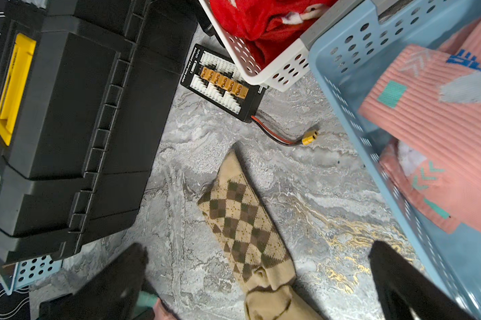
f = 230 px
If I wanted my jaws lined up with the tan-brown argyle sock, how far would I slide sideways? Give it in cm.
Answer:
3.7 centimeters to the left, more or less.
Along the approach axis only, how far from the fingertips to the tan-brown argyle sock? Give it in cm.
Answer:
Close to 16.3 centimeters.
